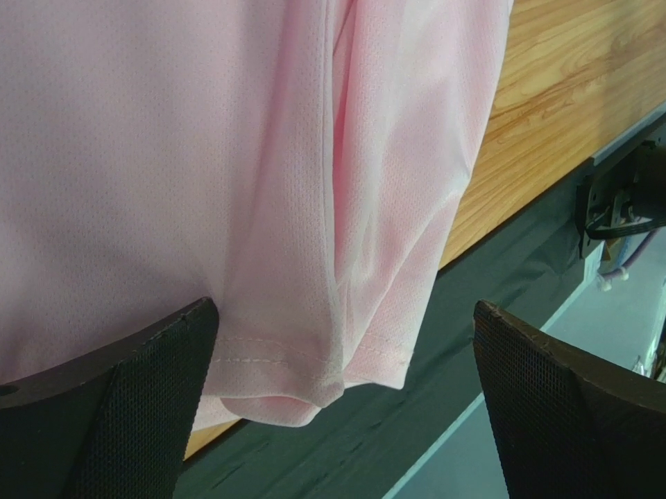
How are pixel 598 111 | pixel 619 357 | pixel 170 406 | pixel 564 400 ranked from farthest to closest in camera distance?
pixel 619 357, pixel 598 111, pixel 170 406, pixel 564 400

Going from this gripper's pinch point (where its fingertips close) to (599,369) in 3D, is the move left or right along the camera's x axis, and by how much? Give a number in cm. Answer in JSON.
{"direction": "right", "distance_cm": 5.0}

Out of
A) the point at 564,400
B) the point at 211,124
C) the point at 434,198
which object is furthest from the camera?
the point at 434,198

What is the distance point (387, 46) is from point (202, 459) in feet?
0.533

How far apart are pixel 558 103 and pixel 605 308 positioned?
293 millimetres

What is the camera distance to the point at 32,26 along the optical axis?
4.04 inches

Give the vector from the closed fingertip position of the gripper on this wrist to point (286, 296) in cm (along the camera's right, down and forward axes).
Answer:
(-1.9, -0.4, 1.0)

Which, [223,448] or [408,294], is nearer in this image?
[223,448]

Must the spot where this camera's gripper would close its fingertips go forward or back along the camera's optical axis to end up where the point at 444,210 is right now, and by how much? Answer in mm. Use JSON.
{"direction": "forward", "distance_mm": 44}

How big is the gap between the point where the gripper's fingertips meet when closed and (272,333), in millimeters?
31

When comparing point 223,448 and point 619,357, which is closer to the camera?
point 223,448

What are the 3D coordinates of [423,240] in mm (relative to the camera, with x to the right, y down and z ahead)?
(39, -4, 193)

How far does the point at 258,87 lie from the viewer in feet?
0.465

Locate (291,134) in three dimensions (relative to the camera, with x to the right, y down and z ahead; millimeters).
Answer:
(-13, -37, 145)

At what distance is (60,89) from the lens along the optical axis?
0.359 feet

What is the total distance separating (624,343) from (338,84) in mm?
616

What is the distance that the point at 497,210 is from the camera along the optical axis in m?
0.266

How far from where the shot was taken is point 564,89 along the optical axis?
11.01 inches

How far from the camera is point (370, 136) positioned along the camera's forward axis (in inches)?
6.28

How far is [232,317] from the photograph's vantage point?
161 millimetres

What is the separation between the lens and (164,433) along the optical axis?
10.9 cm

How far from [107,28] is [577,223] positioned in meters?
0.343

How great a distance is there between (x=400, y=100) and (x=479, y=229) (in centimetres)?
11.7

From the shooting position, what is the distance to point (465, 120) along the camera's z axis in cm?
18.4

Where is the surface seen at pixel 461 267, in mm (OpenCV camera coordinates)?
(73, 10, 255)

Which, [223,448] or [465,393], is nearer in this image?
[223,448]

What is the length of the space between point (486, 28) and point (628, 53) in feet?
0.765
